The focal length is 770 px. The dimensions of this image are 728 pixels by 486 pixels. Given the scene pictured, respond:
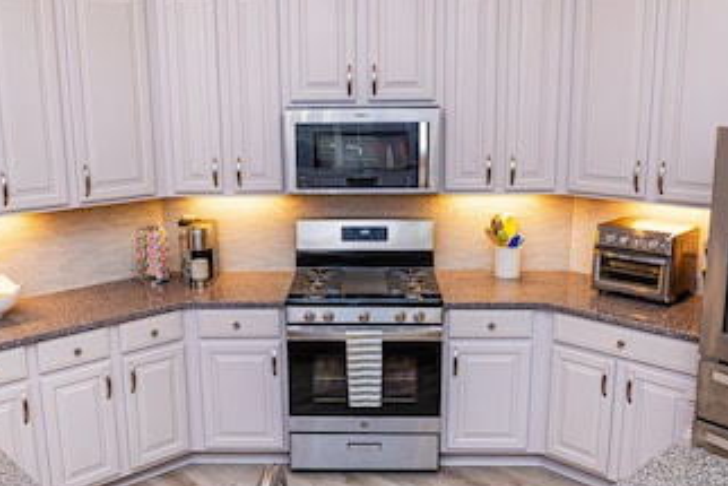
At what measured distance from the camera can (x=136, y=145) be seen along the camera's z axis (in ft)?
12.7

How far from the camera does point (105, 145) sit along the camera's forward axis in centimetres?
375

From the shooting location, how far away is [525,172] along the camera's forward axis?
4.01 m

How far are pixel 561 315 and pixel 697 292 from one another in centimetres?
69

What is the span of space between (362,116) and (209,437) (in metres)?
1.83

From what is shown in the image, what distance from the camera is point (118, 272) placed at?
13.8 feet

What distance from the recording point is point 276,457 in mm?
3991

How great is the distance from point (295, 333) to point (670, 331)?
5.58 feet

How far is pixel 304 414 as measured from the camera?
12.6ft

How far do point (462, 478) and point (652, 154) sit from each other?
183cm

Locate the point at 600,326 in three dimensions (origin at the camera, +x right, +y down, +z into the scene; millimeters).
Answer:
(1097, 394, 3605)

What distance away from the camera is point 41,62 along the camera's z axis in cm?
348

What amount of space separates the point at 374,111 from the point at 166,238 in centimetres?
136

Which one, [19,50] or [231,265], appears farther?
[231,265]

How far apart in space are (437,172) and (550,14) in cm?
94

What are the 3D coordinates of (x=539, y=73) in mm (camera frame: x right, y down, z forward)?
(871, -841, 3921)

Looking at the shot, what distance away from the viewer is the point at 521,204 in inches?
171

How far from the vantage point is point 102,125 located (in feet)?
12.3

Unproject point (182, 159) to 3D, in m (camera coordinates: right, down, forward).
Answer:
(-0.95, -0.43, 4.00)

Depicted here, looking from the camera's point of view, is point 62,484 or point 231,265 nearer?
point 62,484
